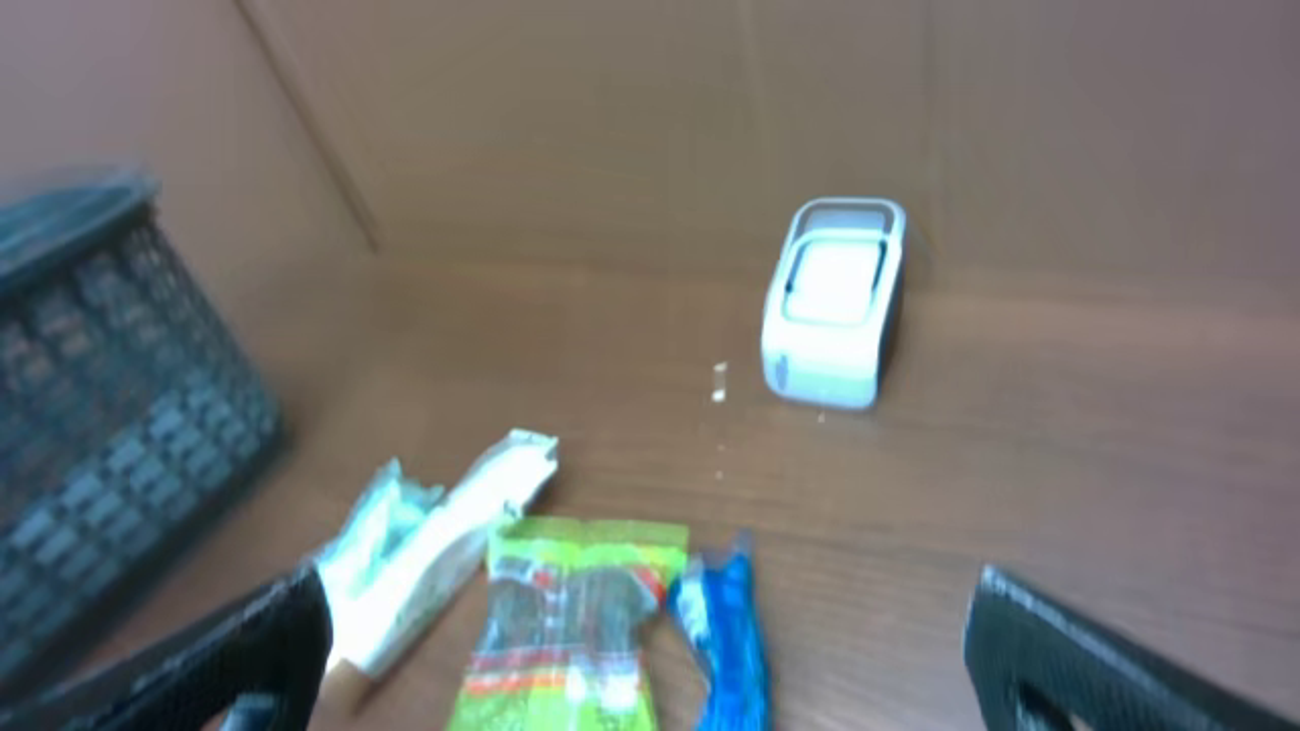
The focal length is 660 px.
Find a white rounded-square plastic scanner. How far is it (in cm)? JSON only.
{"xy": [837, 281], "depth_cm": 50.8}
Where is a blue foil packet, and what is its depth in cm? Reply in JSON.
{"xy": [711, 595], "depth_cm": 37.7}
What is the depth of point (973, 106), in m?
0.481
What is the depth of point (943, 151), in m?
0.513
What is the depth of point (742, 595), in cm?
38.2
